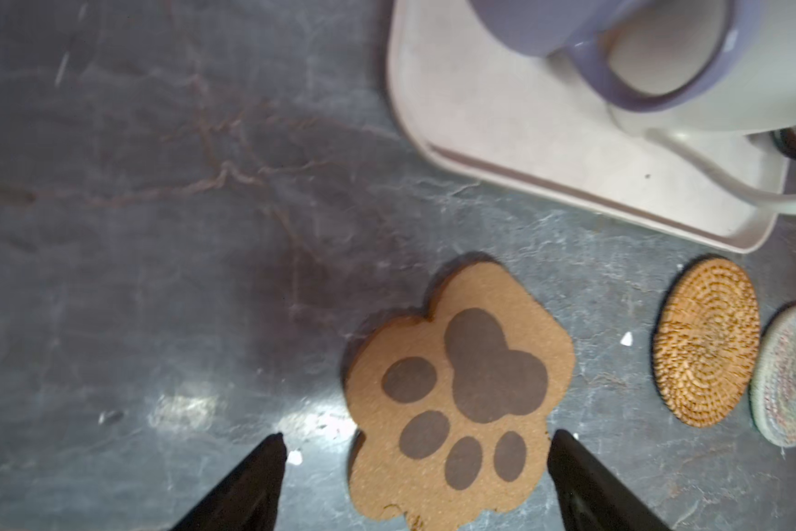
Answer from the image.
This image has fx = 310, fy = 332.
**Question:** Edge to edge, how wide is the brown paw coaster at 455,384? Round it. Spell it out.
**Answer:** twelve centimetres

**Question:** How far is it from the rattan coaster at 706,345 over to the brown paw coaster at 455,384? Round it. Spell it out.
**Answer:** eighteen centimetres

